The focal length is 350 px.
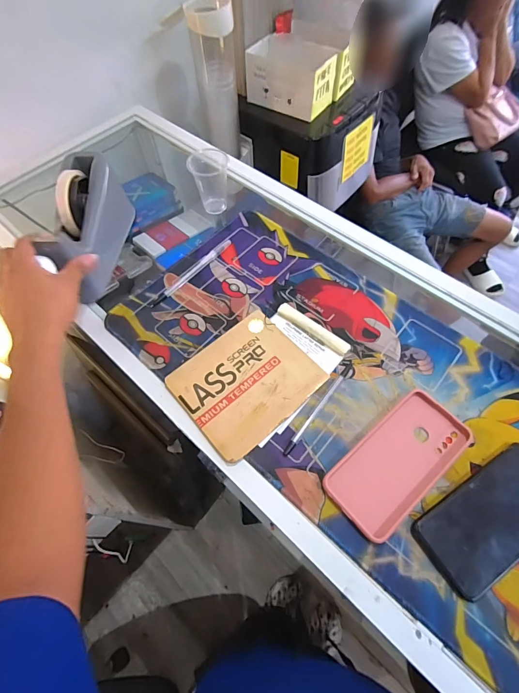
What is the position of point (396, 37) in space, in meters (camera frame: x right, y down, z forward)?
(0.439, -0.990, 1.125)

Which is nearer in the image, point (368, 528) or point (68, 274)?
point (368, 528)

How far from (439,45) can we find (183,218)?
1164mm

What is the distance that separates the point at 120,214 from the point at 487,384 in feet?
1.83

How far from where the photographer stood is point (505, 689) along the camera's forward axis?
0.29 meters

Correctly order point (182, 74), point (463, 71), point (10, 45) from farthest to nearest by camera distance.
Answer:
point (463, 71)
point (182, 74)
point (10, 45)

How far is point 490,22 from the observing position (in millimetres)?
1173

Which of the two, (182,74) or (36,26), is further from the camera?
(182,74)

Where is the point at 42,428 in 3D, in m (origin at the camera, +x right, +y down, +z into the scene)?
(-0.208, 0.079, 0.336)

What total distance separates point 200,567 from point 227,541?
124 millimetres

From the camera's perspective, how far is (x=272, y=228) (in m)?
0.55

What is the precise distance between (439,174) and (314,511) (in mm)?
1659

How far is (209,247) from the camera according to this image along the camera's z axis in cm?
53.7

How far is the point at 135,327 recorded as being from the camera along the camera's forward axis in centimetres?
47.4

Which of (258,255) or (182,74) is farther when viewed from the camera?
(182,74)

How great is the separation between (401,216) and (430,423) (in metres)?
1.02

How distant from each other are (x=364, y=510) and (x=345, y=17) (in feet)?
3.20

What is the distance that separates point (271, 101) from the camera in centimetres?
75.6

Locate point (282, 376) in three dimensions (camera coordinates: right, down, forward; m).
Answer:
(0.028, 0.037, 0.431)

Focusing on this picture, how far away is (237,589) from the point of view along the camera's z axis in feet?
3.92

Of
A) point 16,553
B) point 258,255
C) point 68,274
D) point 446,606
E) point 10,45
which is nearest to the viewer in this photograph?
point 16,553

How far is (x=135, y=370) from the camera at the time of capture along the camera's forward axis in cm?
44.4

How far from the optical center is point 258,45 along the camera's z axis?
0.74 meters
